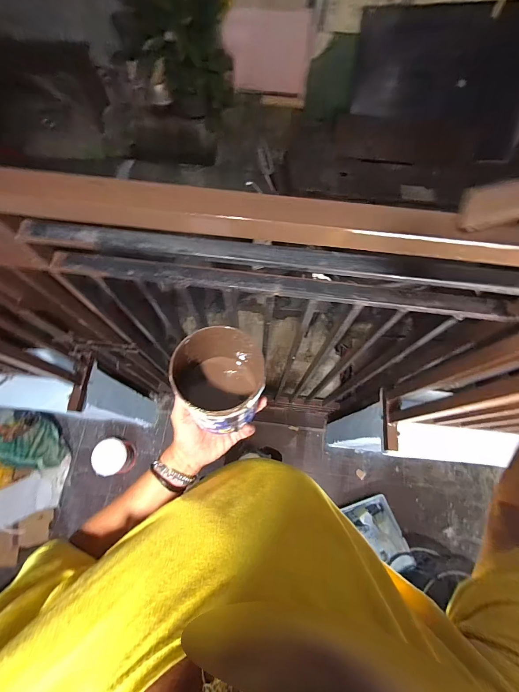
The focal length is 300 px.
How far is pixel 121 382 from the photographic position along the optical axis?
1.34m

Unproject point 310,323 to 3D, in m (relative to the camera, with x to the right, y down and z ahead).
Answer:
(0.341, -0.153, 2.053)

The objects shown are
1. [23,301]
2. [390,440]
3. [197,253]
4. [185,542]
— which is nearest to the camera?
[185,542]

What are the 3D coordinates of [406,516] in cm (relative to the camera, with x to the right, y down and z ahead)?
(85.0, 98.5, 176.1)

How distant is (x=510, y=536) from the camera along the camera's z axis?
31.4 centimetres

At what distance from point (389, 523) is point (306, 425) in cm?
68.7

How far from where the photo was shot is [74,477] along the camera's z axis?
171.8cm

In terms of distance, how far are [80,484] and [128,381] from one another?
0.80 metres

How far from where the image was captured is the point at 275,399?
66.83 inches

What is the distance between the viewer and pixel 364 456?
6.211 feet

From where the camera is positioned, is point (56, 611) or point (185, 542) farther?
point (185, 542)

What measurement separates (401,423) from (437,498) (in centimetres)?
111.5

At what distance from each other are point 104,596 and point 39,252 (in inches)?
21.96

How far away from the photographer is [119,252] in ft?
1.68

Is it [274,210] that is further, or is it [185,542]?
[274,210]

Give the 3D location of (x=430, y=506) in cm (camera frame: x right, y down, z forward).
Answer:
(98.6, 92.8, 175.4)

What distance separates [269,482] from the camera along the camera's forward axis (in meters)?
0.41

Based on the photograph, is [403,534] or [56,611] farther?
[403,534]

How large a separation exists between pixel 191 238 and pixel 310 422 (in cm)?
165.0

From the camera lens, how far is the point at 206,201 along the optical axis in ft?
1.41

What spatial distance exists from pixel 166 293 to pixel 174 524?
0.46m

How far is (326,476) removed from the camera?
6.632 feet

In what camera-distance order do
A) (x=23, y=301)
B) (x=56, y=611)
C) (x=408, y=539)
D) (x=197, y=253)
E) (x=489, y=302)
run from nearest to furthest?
(x=56, y=611) < (x=197, y=253) < (x=489, y=302) < (x=23, y=301) < (x=408, y=539)
